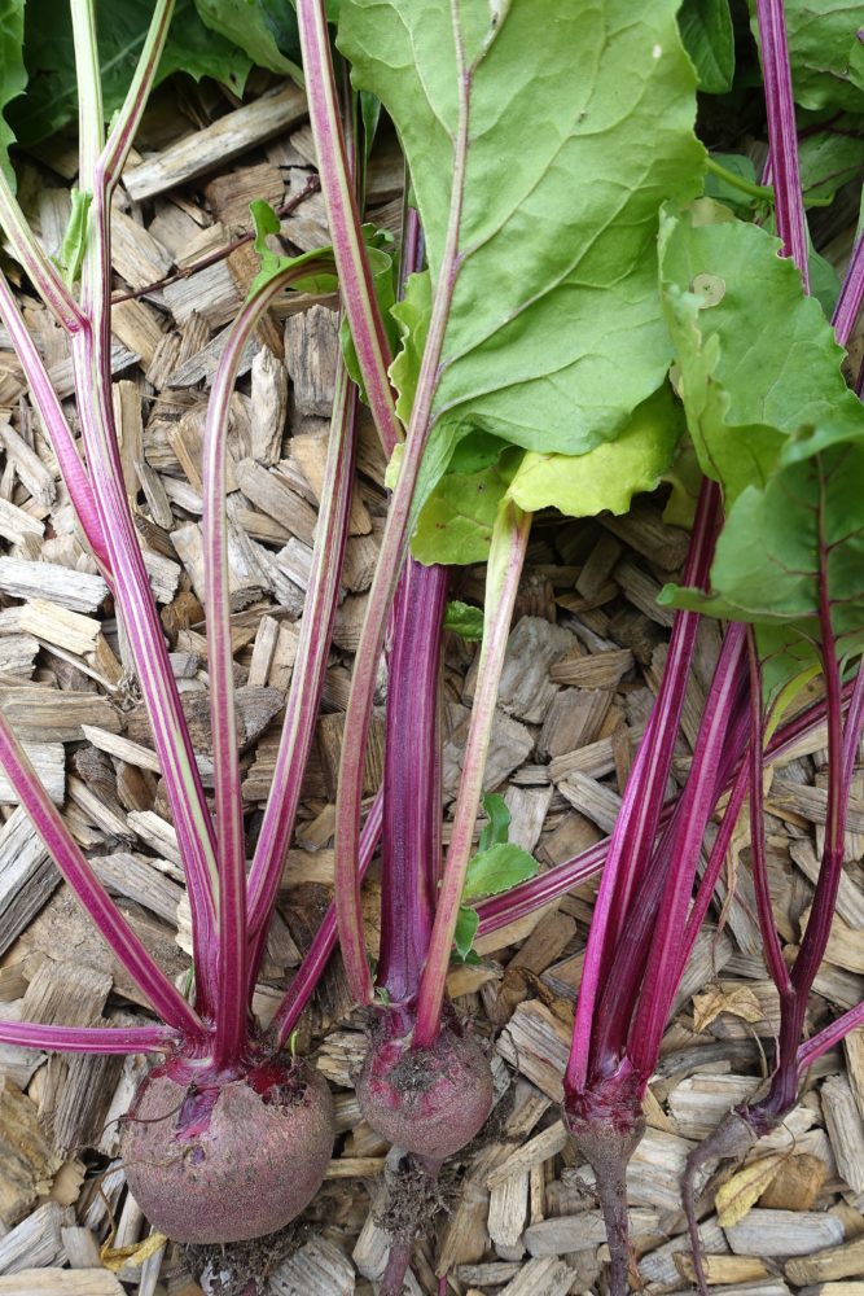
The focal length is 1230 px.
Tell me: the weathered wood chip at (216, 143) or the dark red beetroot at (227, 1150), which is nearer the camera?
the dark red beetroot
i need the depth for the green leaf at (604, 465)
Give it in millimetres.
356 mm
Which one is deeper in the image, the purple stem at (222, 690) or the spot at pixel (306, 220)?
the spot at pixel (306, 220)
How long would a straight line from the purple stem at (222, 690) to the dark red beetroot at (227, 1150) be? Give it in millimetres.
136 mm
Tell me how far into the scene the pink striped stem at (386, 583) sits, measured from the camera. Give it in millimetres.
355 mm
